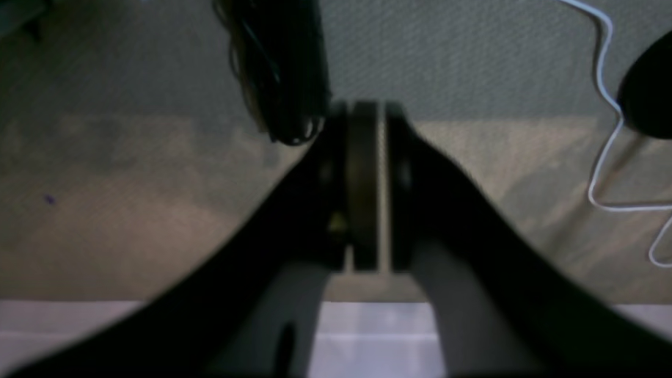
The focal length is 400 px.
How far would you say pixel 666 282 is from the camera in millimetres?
811

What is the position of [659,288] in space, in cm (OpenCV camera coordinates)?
(71.2, 22.0, 82.4)

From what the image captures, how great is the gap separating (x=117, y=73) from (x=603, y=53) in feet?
2.109

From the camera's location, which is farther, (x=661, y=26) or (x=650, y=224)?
(x=650, y=224)

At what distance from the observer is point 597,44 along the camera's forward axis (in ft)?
1.587

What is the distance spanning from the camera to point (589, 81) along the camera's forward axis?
0.519m

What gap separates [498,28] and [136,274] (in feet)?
2.578

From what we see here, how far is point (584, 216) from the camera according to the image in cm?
68.9

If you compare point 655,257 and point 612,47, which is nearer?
point 612,47

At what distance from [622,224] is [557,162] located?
0.738 ft

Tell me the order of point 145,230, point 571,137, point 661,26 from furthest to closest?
point 145,230 → point 571,137 → point 661,26

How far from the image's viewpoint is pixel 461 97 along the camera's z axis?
0.548 m

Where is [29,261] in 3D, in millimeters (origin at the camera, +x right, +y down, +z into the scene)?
(-573, 134, 832)

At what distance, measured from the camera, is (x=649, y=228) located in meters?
0.703

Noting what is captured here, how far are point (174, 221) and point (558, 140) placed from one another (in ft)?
2.132

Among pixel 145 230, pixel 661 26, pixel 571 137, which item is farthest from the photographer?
pixel 145 230

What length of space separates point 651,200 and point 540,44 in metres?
0.395

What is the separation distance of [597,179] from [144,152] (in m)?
0.723

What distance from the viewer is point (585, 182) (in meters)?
0.637

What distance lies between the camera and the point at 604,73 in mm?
509

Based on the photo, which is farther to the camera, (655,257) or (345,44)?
(655,257)

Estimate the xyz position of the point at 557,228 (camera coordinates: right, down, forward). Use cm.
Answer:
(41.1, 7.4, 71.2)

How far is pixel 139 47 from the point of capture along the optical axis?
1.709 ft
